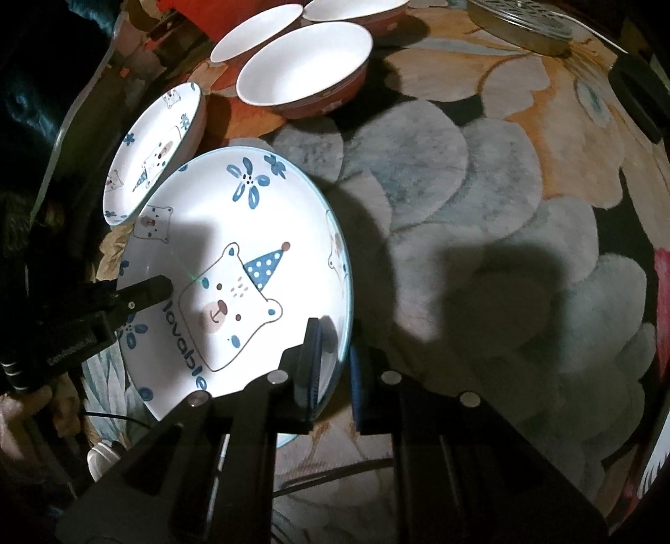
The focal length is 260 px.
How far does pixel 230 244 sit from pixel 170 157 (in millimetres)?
106

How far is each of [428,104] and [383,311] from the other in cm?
15.2

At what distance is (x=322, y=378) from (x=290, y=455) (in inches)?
3.40

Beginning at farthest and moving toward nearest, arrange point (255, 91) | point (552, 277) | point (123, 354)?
point (255, 91) → point (123, 354) → point (552, 277)

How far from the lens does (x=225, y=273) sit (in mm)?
154

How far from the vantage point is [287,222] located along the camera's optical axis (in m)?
0.141

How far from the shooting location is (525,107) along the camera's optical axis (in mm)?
128

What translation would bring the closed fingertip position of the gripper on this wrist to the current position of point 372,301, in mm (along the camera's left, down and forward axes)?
(-22, -17, 14)

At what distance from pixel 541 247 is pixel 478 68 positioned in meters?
0.163

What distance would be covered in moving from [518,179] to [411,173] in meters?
0.073

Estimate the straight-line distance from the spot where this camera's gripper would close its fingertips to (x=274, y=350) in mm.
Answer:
34

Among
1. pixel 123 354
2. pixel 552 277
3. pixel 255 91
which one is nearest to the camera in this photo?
pixel 552 277

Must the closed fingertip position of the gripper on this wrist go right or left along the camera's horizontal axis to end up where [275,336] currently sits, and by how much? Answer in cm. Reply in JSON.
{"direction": "left", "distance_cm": 3.1}

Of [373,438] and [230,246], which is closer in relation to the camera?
[373,438]

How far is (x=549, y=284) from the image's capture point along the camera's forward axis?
0.110 metres

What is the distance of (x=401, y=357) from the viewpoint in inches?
5.19

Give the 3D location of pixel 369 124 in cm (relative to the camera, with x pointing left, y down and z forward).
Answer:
(-2.8, -10.3, 16.4)

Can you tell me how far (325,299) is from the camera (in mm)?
125

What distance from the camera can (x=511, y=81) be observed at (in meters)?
0.134

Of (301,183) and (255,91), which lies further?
(255,91)

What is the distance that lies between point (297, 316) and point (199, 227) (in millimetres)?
98

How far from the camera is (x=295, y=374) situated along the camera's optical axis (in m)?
0.084

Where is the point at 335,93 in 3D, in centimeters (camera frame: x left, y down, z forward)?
(-0.3, -10.9, 13.5)

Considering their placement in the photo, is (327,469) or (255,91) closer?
(327,469)

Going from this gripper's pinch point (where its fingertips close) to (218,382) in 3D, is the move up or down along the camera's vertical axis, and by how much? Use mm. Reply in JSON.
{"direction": "down", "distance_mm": 38}

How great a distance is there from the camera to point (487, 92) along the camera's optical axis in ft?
0.459

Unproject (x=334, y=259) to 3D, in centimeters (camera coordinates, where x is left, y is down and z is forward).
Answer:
(-0.2, -0.3, 11.6)
